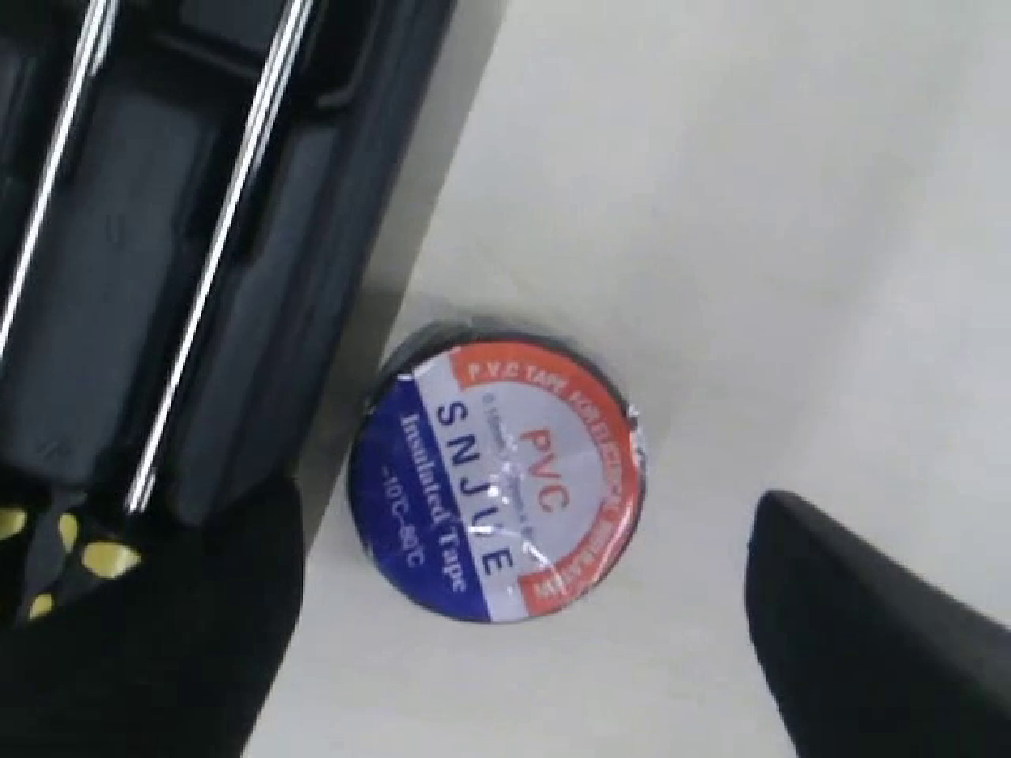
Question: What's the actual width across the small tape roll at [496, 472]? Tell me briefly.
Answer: Roughly 5.0 centimetres.

